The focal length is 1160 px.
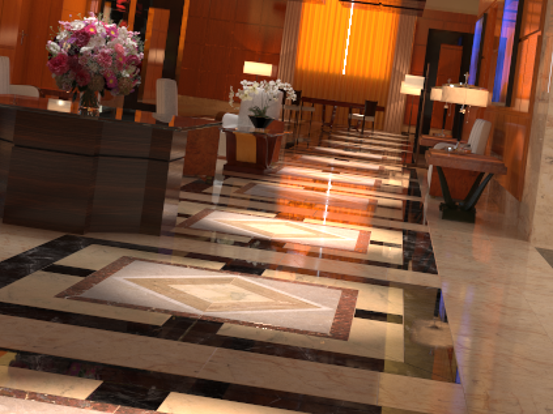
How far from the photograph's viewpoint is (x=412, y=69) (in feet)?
112

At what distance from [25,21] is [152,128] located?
11.6 metres

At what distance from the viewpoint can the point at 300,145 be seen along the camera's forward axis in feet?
66.7

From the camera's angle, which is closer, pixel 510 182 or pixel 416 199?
pixel 510 182

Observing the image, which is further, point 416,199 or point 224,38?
point 224,38

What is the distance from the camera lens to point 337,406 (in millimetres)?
4132

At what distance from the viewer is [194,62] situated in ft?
114

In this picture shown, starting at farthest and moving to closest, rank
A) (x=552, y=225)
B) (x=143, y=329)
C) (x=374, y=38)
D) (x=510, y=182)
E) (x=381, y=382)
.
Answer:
(x=374, y=38) → (x=510, y=182) → (x=552, y=225) → (x=143, y=329) → (x=381, y=382)

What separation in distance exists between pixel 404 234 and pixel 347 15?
25477mm

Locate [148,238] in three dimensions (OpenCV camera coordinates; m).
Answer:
(-0.81, 0.19, 7.42)

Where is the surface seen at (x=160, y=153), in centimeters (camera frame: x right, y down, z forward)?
(-75, -35, 751)

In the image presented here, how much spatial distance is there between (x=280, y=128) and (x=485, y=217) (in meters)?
4.03

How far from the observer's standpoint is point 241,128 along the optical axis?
13.3 meters

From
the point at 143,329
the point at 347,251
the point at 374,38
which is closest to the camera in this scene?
the point at 143,329

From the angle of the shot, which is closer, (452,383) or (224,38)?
(452,383)

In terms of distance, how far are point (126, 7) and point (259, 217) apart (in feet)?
47.8

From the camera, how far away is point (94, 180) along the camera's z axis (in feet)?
23.9

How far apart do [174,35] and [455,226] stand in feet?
45.1

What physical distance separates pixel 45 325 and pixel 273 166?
10.1 m

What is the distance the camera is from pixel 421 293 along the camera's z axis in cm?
669

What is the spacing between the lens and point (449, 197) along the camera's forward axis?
1100 centimetres

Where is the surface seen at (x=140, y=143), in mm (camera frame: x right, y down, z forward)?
(-874, -414, 7458)

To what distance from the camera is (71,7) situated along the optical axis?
745 inches
